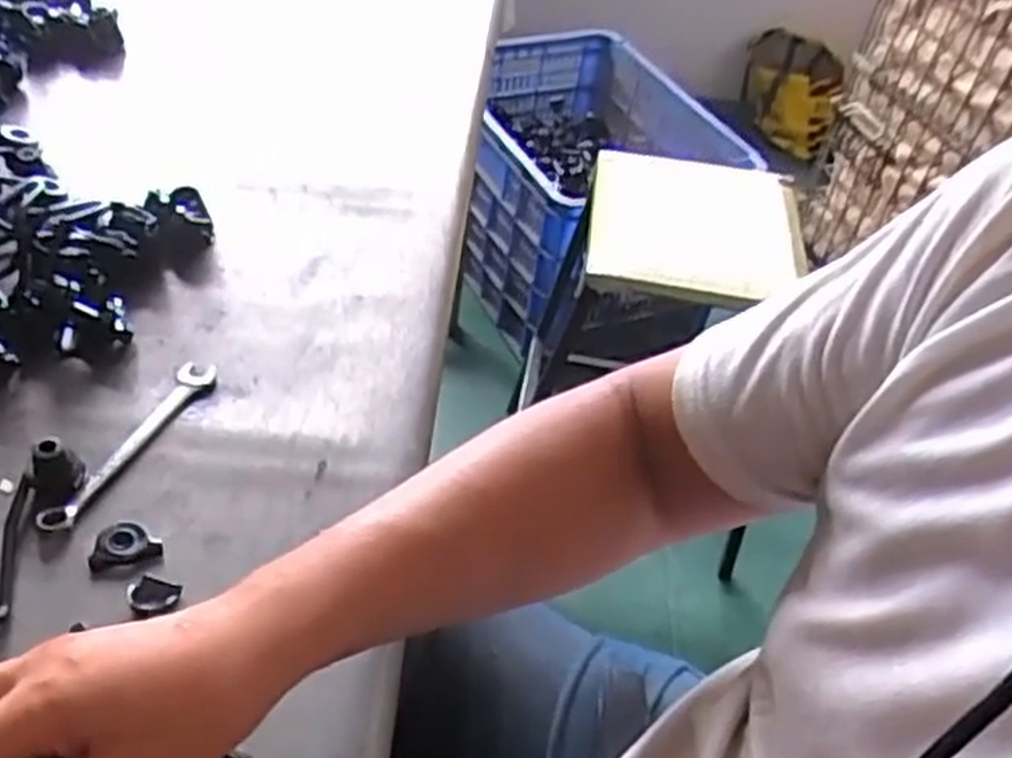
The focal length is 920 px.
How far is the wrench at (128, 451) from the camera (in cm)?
60.0
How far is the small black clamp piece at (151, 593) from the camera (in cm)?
51.8
